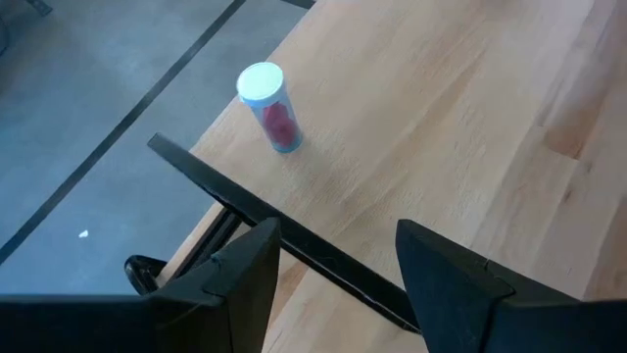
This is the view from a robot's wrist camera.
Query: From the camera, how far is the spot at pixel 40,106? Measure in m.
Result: 1.761
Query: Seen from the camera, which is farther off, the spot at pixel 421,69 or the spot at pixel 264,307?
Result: spot at pixel 421,69
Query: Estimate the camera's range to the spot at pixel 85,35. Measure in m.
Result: 1.943
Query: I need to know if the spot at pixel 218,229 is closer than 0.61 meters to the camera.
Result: Yes.
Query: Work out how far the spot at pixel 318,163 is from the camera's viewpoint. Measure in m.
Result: 0.214
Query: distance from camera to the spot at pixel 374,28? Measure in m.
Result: 0.253
